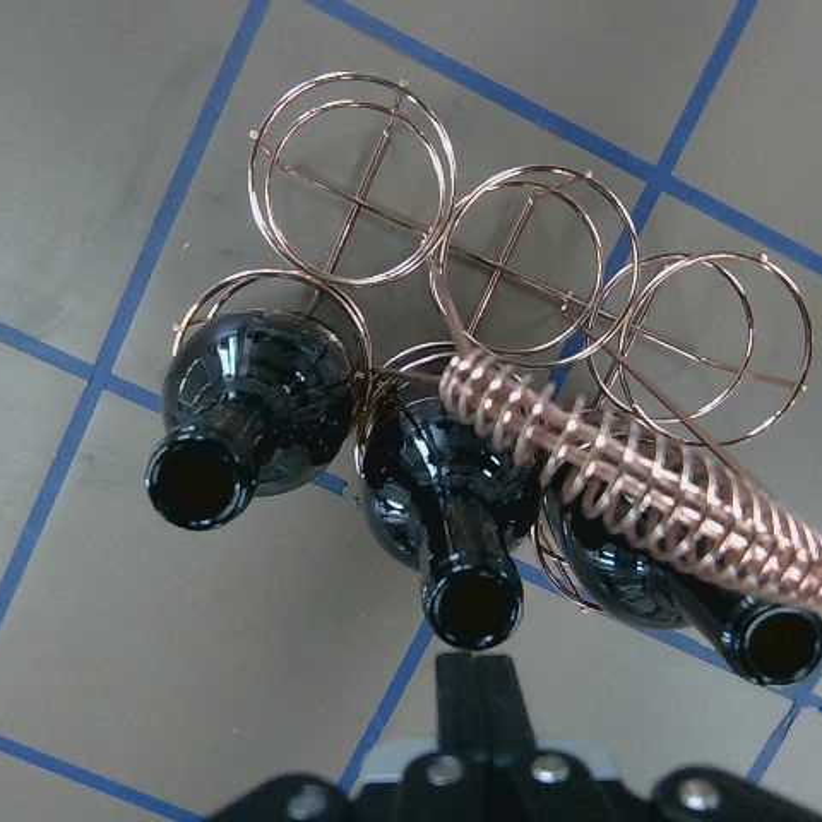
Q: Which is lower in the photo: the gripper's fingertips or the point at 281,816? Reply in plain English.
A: The point at 281,816 is lower in the photo.
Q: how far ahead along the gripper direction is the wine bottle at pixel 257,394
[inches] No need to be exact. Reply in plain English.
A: Roughly 4 inches ahead of the tips.
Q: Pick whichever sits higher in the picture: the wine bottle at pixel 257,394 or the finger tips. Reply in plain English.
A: In the picture, the wine bottle at pixel 257,394 appears higher than the finger tips.
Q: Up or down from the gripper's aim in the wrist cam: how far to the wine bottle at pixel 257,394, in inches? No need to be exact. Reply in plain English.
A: Estimate: 2 inches up.
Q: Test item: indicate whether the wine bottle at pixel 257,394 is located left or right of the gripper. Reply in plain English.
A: left
